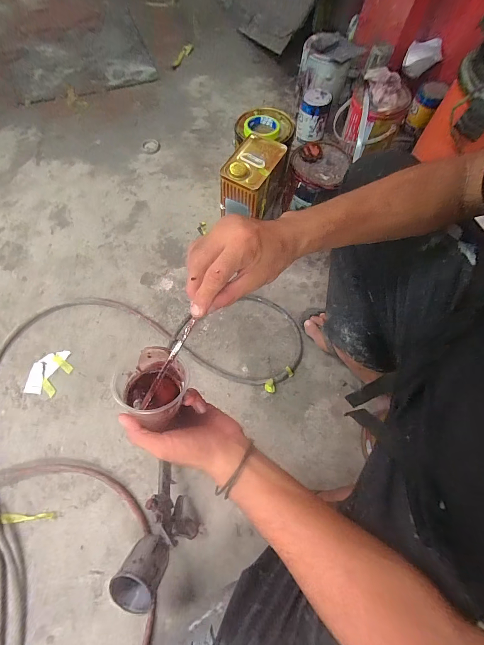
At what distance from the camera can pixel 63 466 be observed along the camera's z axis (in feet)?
2.115

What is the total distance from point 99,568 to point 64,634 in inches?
4.20

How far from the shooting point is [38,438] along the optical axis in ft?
2.190

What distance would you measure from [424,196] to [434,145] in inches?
26.21

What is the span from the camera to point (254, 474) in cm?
31.2

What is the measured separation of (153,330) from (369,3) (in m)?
1.427

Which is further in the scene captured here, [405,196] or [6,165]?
[6,165]

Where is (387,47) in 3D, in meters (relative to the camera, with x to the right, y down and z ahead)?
(0.541, -1.026, 1.075)

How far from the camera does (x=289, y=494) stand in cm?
30.0

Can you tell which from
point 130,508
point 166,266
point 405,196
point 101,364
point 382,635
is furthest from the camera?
point 166,266

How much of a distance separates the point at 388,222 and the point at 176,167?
88.7cm

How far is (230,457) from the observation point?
1.048ft

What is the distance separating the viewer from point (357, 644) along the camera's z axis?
0.762 ft

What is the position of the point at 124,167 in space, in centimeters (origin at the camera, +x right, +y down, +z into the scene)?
(-41.4, -54.4, 100.0)

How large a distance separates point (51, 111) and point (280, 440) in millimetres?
1447

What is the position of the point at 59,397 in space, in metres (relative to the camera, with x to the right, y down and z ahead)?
(-0.444, 0.182, 0.702)

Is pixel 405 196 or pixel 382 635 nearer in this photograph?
pixel 382 635

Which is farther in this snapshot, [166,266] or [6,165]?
[6,165]

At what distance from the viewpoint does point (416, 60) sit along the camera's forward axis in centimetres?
106.8

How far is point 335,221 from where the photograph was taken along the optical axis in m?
0.337

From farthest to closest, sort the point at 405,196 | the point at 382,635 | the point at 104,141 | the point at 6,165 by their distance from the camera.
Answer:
the point at 104,141
the point at 6,165
the point at 405,196
the point at 382,635

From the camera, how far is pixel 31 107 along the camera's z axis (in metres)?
1.102

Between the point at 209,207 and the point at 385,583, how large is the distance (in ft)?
3.098
